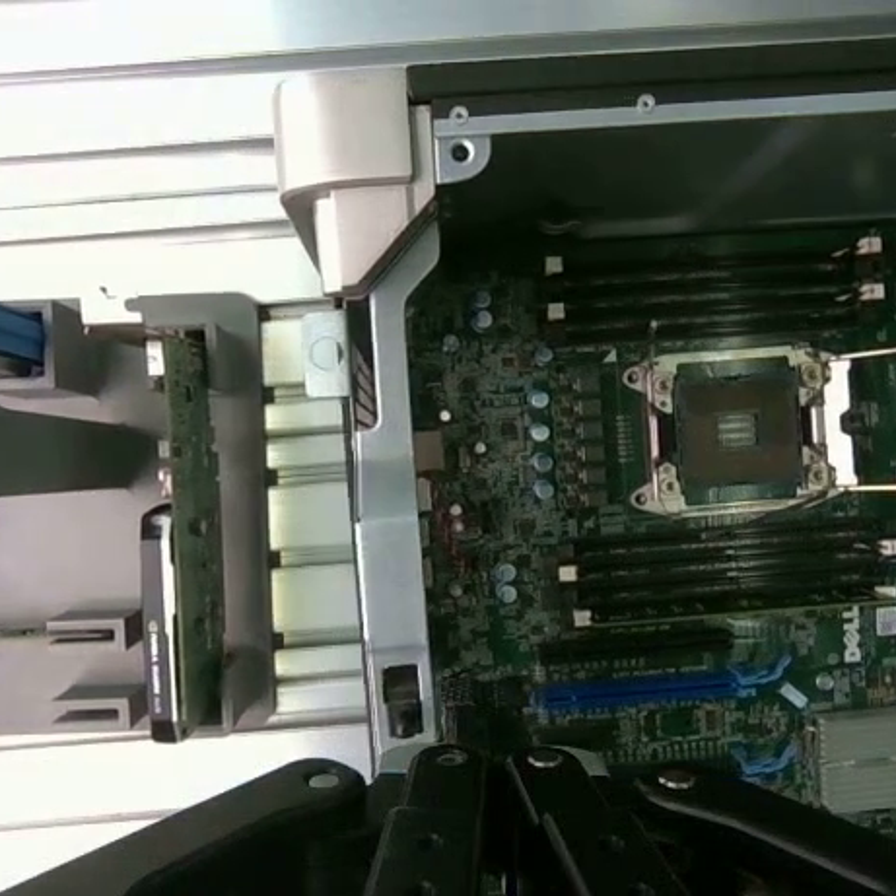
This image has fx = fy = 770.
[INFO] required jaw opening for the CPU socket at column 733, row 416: 8.1cm
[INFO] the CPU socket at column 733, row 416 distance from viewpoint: 35.3cm
